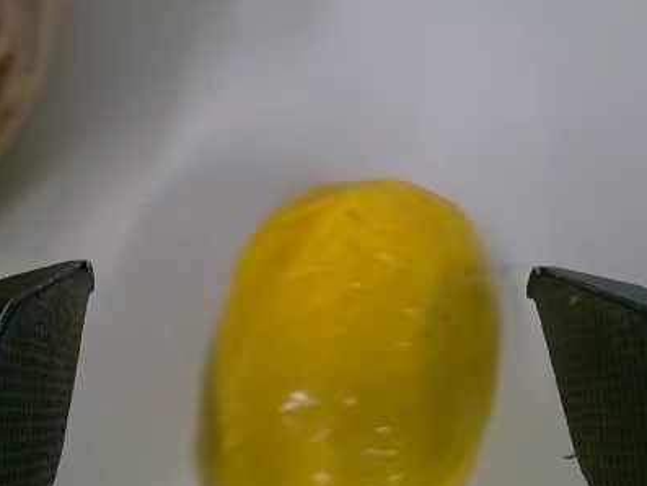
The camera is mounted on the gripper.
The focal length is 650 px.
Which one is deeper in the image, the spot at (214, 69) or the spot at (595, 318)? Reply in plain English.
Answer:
The spot at (214, 69) is further away.
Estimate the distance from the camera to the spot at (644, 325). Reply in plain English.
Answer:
Its depth is about 7.8 cm.
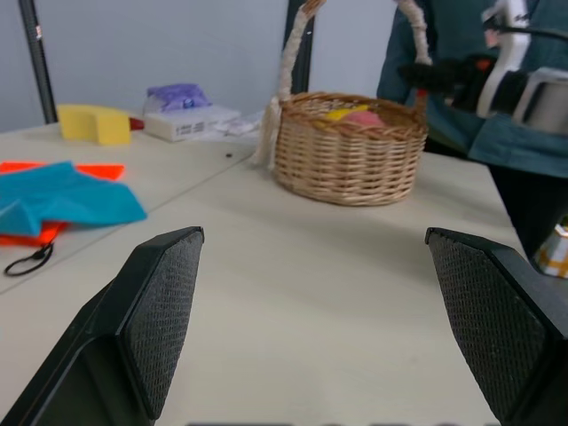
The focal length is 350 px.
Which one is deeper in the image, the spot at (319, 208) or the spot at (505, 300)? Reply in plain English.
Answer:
The spot at (319, 208) is further away.
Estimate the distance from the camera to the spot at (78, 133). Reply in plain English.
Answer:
Its depth is about 58.7 cm.
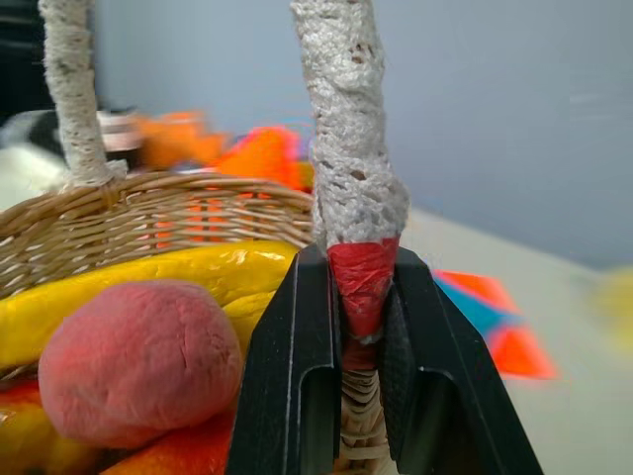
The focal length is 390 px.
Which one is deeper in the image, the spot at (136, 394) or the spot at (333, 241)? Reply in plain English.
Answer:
The spot at (136, 394) is further away.
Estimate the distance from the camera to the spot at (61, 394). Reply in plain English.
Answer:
Its depth is about 12.0 cm.
